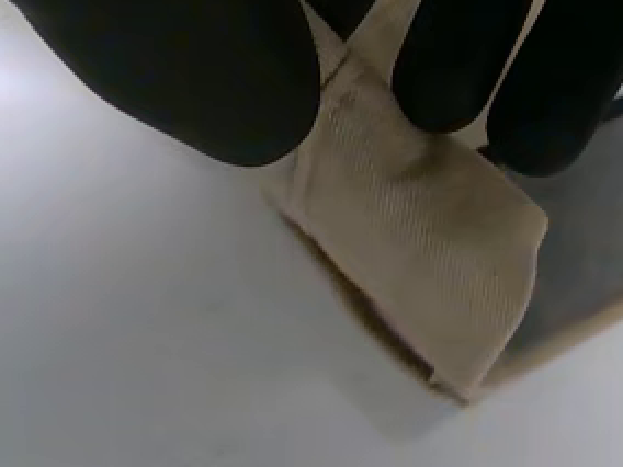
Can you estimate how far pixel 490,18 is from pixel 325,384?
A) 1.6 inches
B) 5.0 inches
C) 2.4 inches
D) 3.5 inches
D
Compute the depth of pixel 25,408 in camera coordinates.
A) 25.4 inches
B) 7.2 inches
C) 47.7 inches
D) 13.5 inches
B
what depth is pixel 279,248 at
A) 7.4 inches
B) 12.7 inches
A
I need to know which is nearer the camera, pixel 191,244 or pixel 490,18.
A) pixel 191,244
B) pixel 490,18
B
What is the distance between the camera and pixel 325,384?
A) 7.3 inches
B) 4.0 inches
A
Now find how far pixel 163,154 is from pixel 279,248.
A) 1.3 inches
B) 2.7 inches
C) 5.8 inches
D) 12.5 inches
A
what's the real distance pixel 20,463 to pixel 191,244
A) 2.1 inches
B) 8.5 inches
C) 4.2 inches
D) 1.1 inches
A
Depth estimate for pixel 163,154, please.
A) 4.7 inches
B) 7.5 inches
B
